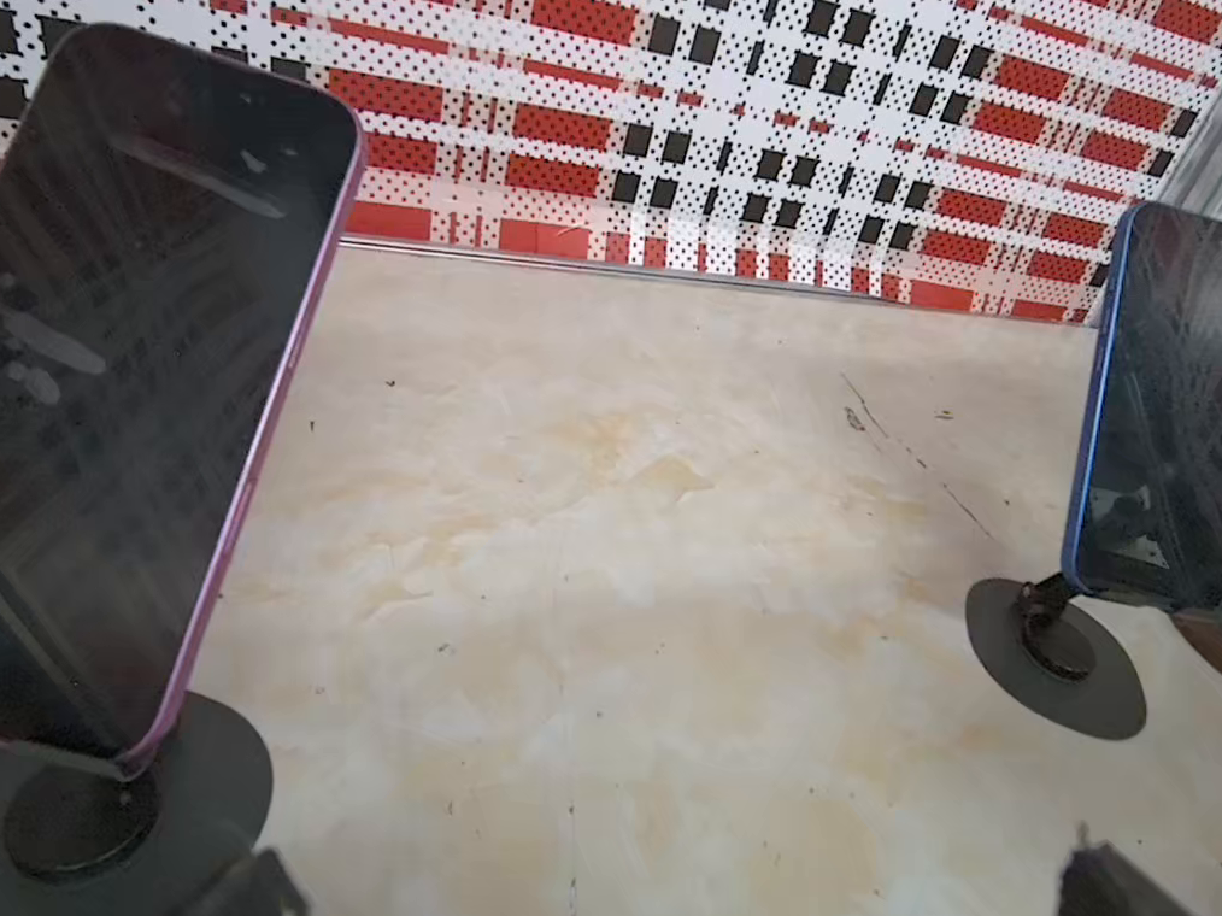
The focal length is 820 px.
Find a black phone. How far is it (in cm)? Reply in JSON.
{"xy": [1188, 280], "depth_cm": 32.5}
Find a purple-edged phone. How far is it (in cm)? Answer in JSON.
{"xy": [16, 586], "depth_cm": 16.6}
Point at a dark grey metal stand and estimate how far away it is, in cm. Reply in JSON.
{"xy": [31, 862], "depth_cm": 19.8}
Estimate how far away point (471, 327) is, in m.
0.453
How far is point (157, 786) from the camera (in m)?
0.223
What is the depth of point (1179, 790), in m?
0.329
